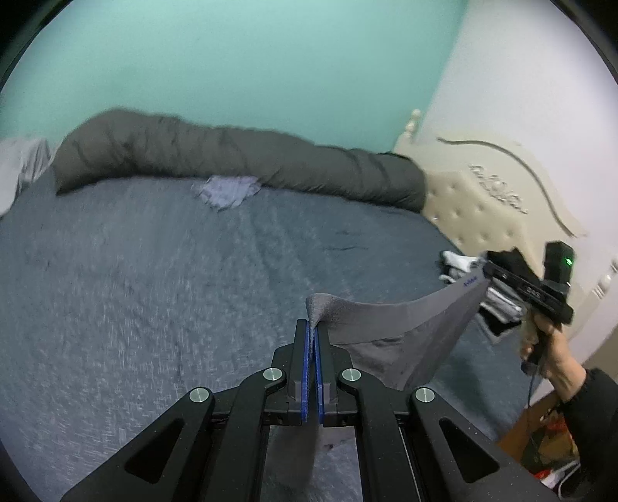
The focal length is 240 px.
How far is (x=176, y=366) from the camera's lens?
0.316 metres

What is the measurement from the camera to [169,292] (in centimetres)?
41.2

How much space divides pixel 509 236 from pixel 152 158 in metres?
1.419

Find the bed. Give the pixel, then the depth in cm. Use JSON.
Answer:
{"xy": [155, 290], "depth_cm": 40.0}

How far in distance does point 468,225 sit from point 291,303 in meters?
0.953

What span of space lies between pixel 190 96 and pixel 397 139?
119.5cm

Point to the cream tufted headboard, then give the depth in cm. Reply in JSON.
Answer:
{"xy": [475, 209], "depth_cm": 90.6}

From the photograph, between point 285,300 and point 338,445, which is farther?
point 285,300

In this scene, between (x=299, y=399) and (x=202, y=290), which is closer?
(x=299, y=399)

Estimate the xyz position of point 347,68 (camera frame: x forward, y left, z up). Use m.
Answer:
(0.902, -0.195, 0.994)

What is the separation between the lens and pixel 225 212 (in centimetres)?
68.0

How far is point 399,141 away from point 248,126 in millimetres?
920

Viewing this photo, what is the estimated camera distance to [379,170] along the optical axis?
1041mm

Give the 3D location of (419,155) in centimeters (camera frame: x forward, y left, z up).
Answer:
(117.7, -63.6, 62.4)

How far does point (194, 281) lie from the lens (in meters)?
0.456

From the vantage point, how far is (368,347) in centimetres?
16.5

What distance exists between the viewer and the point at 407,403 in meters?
0.067

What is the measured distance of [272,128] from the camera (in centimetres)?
102.7

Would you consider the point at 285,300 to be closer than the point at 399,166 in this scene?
Yes
